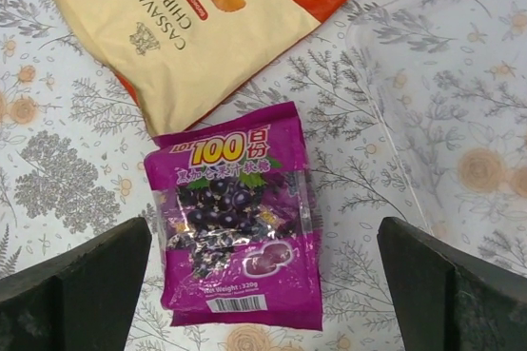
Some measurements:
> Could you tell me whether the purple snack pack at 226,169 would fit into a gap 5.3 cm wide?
No.
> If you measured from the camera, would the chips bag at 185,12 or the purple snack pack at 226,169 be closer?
purple snack pack
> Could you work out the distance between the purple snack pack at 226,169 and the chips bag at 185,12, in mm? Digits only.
172
